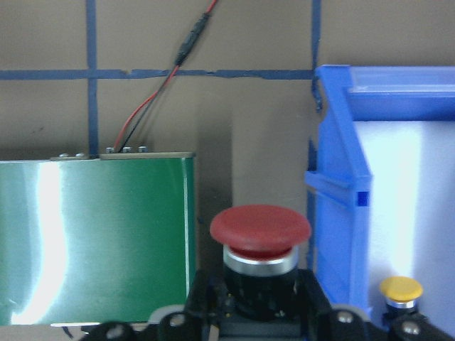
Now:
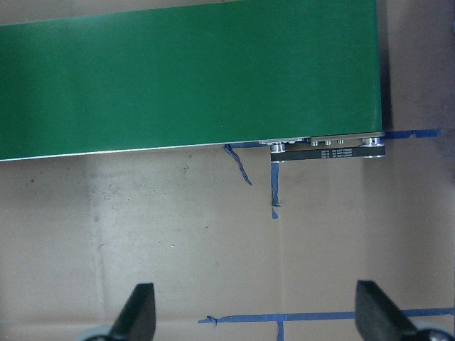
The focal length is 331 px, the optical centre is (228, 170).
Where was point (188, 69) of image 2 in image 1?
out of view
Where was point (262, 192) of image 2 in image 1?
out of view
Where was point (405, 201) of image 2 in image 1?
out of view
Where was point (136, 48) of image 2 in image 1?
out of view
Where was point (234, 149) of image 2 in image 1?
hidden
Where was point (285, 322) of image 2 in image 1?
out of view
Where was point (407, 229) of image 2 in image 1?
out of view
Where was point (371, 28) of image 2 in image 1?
[185, 200]
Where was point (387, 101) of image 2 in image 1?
hidden
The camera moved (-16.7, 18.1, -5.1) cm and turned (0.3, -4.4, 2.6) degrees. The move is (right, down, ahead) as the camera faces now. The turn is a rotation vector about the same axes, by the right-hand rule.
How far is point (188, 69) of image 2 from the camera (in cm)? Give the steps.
In image 1: out of view, so can't triangulate
Depth ~ 36.4 cm
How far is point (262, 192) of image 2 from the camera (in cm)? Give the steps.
In image 1: out of view, so can't triangulate
Depth ~ 44.1 cm
